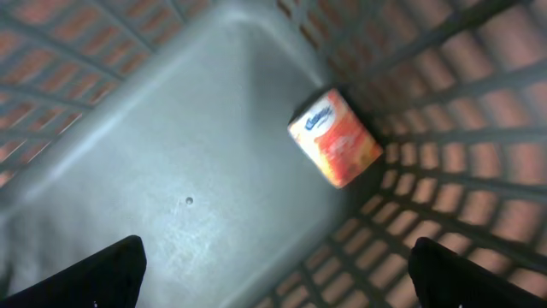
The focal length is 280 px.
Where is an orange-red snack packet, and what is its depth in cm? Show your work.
Location: (327, 131)
Edges: (309, 107), (361, 171)
Size in pixels = sqrt((361 - 309)**2 + (171 - 107)**2) = 82 px
Real size ~ 7.4 cm
Distance = focal length * real size / size in pixels = 280 * 7.4 / 82 = 25.3 cm
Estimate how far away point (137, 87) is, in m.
0.249
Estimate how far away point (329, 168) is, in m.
0.245
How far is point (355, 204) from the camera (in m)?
0.273
